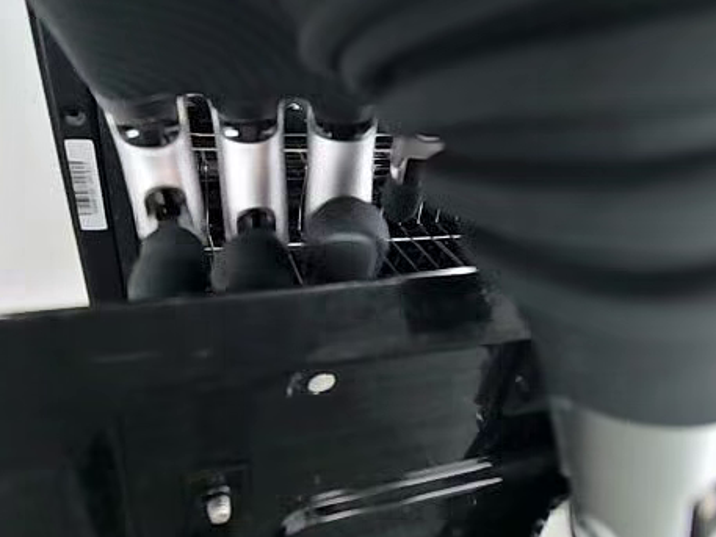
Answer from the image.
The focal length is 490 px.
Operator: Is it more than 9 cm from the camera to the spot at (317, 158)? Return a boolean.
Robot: true
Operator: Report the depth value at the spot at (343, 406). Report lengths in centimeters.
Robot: ~11.5 cm
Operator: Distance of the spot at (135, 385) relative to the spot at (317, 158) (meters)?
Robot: ~0.068 m
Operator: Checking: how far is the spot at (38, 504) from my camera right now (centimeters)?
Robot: ~10.7 cm
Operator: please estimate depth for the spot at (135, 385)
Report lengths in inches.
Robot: ~3.7 in
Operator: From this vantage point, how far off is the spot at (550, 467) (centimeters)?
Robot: ~17.6 cm
